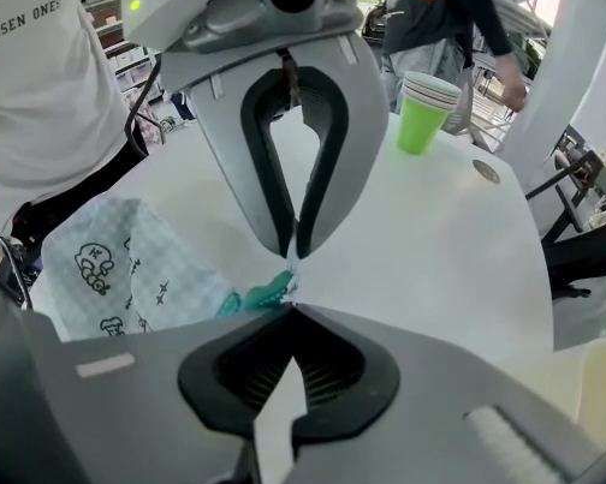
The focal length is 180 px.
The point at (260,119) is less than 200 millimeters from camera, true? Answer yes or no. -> Yes.
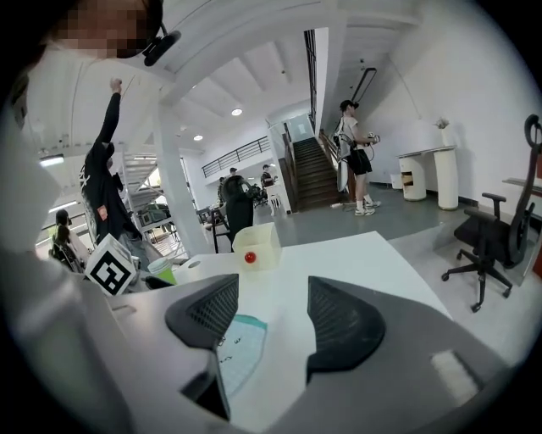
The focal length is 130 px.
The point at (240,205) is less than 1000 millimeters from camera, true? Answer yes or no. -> Yes.
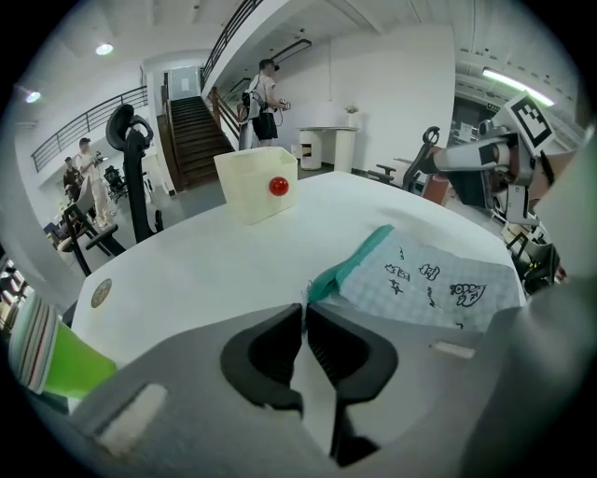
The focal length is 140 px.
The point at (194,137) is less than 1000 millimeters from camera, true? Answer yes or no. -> No.
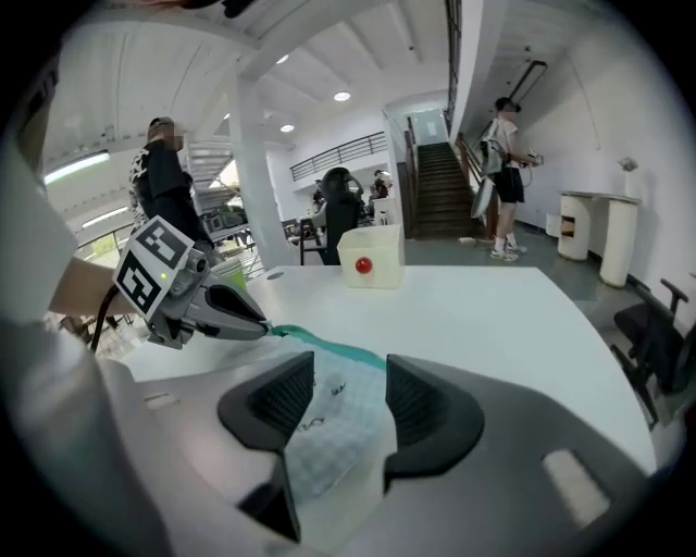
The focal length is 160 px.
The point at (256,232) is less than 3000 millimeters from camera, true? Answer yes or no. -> Yes.
